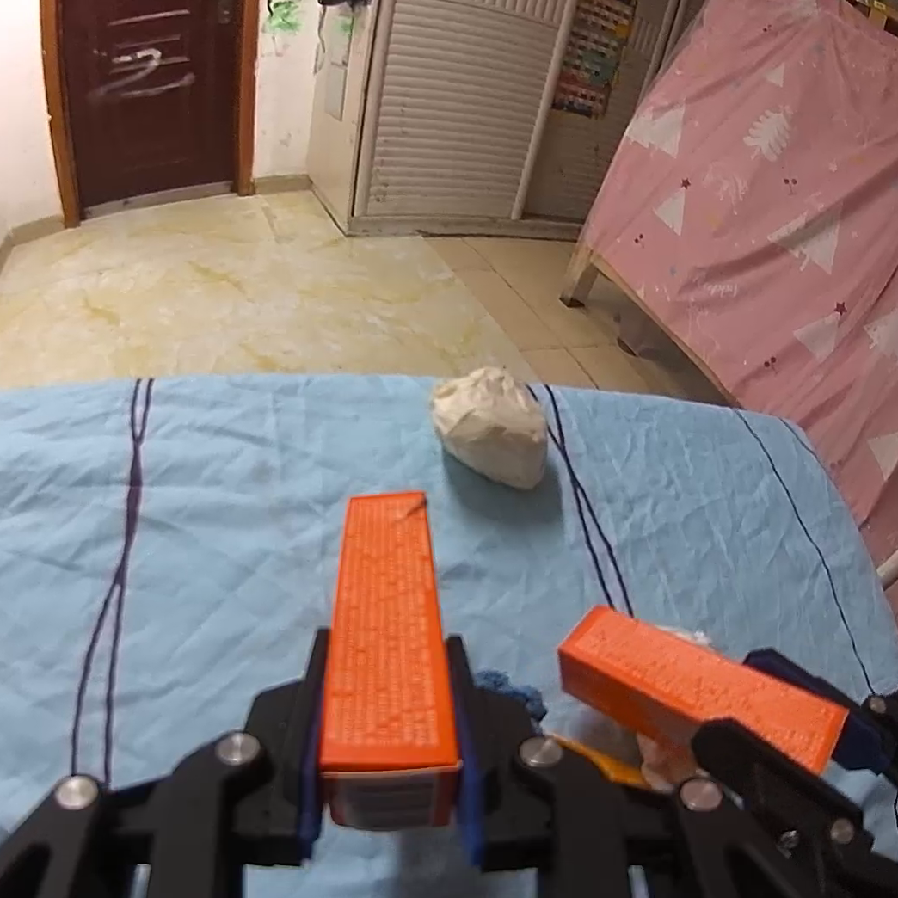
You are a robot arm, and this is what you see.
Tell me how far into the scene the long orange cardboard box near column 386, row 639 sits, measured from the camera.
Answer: about 10.6 cm
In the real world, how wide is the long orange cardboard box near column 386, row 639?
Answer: about 2.3 cm
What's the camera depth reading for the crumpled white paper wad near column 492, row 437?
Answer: about 20.5 cm
